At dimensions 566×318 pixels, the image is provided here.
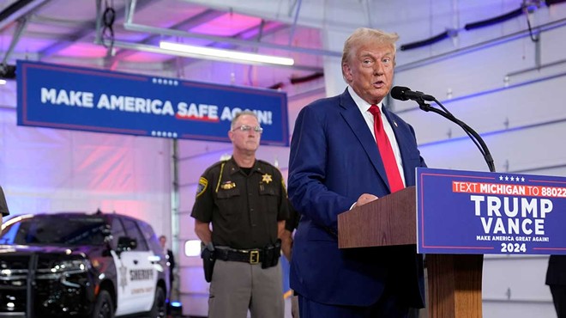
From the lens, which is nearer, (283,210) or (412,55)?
(283,210)

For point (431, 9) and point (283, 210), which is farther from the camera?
point (431, 9)

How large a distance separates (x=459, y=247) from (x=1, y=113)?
55.1 feet

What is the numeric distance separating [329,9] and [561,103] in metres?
4.66

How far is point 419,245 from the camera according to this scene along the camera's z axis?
255 centimetres

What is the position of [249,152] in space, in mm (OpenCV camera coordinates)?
(-268, -51, 7129)

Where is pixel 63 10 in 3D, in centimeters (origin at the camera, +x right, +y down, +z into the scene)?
(-406, -273, 1666)

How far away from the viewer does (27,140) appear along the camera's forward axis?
1878 centimetres

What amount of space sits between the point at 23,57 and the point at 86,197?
3279 mm

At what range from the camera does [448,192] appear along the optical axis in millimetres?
2639

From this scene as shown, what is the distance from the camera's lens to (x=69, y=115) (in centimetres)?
1268

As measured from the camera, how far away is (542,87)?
40.7 feet

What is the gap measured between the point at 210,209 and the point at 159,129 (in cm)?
664

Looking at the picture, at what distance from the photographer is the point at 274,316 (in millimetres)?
6965

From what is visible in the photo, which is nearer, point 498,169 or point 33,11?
point 498,169

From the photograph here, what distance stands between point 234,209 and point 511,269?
702 centimetres

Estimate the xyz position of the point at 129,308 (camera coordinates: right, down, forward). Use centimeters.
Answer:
(-210, 203, 1229)

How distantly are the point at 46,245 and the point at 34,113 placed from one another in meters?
2.03

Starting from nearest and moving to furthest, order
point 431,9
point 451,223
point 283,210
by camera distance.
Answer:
point 451,223, point 283,210, point 431,9

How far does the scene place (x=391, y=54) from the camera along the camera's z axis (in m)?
3.47

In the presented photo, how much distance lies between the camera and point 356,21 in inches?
617

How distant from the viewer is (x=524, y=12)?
1253 centimetres

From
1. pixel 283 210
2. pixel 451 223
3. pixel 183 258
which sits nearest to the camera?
pixel 451 223
